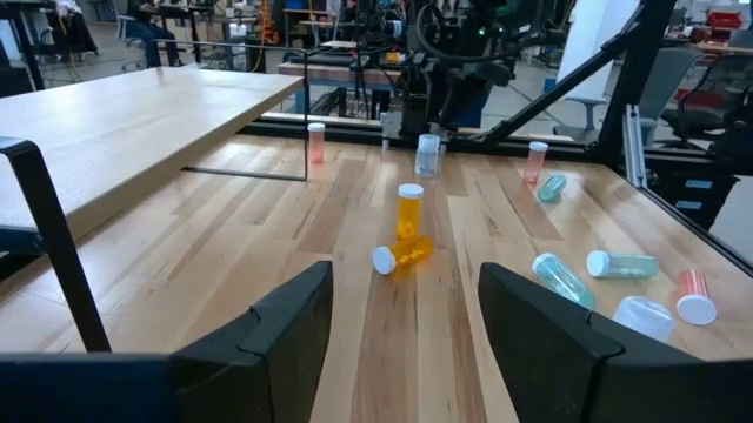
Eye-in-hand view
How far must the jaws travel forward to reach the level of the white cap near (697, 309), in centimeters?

The approach-axis offset between the TCP and the white cap near (697, 309) is 18.9 centimeters.

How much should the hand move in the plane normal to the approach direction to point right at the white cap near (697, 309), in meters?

To line the gripper up with the white cap near (697, 309) in its own frame, it should move 0.270 meters right and 0.137 meters down.

